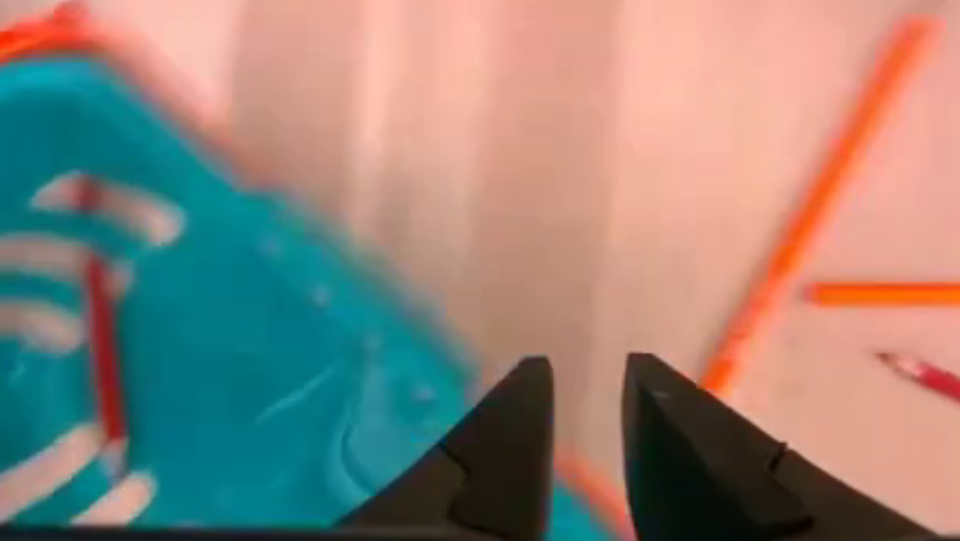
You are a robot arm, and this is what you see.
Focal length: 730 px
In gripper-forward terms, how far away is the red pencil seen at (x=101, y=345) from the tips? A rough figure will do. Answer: 14 cm
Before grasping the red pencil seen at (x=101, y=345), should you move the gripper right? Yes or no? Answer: No
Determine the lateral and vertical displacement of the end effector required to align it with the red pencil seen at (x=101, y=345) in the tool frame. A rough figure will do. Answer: 16 cm left, then 6 cm down
